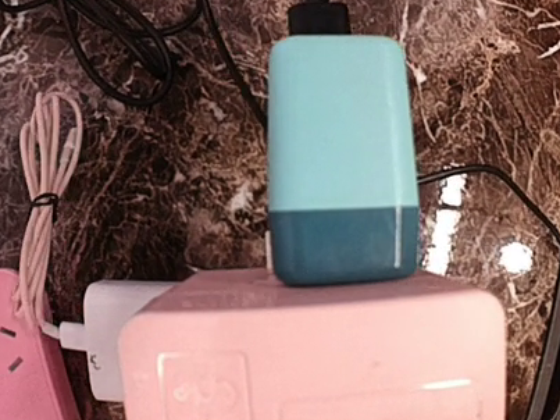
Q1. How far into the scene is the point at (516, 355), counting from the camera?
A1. 0.211 meters

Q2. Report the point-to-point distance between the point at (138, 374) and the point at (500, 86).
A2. 0.244 meters

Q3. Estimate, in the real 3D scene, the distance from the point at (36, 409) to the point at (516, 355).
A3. 0.221 meters

